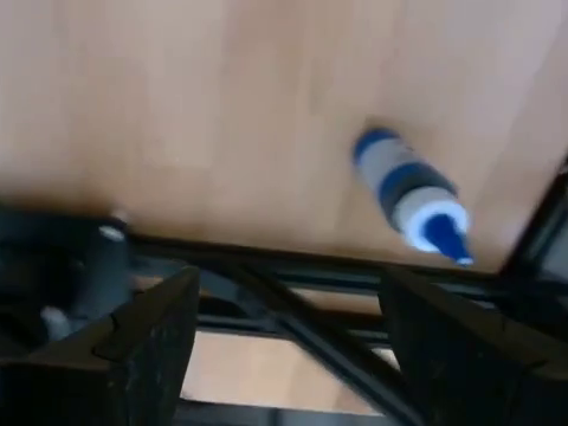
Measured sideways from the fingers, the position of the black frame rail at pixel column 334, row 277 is 55mm right.
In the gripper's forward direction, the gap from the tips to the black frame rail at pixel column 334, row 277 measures 148mm.
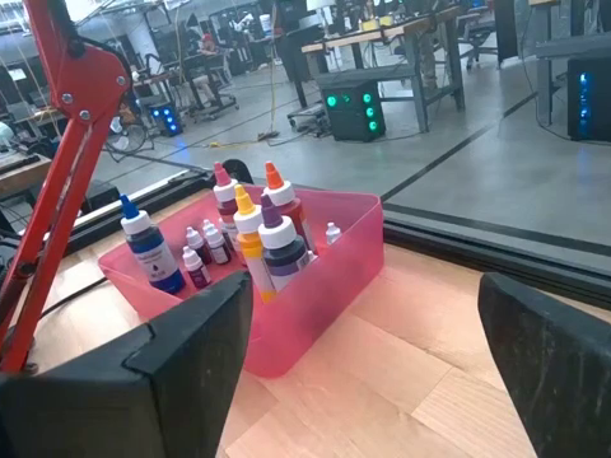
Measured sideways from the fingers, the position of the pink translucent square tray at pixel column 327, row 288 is 15mm left.
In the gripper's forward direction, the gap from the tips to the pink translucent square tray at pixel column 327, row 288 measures 199mm.
